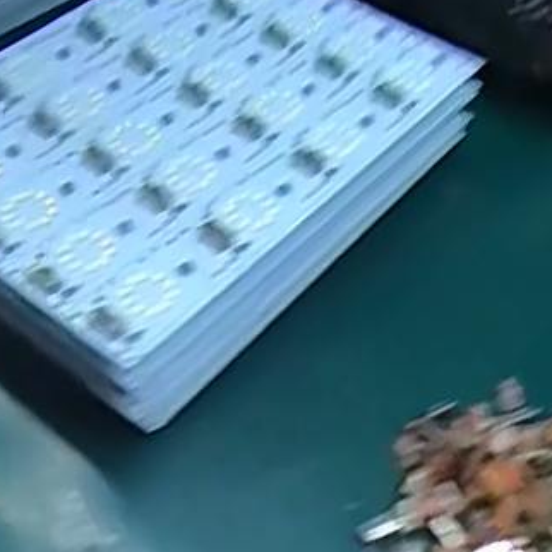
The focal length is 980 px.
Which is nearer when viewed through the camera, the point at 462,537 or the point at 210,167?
the point at 462,537

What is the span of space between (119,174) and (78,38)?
9.1 cm

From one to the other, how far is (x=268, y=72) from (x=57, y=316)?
0.544 ft

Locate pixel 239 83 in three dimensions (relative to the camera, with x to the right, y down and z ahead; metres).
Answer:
(-0.017, -0.087, 0.445)

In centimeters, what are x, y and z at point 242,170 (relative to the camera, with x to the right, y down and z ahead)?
(-1.4, -4.4, 41.3)

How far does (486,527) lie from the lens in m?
0.36

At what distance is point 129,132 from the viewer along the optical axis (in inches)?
16.44

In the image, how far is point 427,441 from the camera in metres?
0.39

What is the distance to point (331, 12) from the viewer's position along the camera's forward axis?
49.0 cm

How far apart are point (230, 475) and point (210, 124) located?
150mm

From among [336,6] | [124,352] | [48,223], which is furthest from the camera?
[336,6]

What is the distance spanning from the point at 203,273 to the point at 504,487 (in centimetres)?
13.7

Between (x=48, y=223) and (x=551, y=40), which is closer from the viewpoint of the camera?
(x=48, y=223)

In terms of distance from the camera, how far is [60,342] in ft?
1.20

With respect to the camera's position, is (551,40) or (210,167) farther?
(551,40)

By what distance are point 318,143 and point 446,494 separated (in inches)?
6.09

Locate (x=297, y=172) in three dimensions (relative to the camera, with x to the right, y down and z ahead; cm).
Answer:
(0.9, -4.3, 41.4)

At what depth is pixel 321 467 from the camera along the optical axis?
0.39 metres

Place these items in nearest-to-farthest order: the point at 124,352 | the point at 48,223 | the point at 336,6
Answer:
1. the point at 124,352
2. the point at 48,223
3. the point at 336,6

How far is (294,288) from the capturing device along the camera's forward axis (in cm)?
41.9

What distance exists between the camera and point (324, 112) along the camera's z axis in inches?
17.28

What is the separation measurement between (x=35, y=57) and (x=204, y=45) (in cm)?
8.0

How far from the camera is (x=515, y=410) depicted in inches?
16.01
